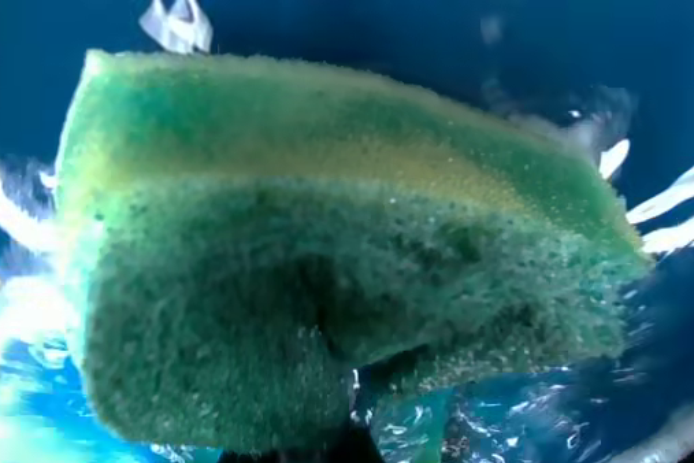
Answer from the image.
(1) Would the jaws have to travel up or down in the wrist-cam image to be aimed directly at the green sponge located at (322, 226)?
Solution: Up.
(2) Quick one: lateral offset from the jaws to the green sponge located at (322, 226), in millimeters?
Solution: 3 millimetres to the right.
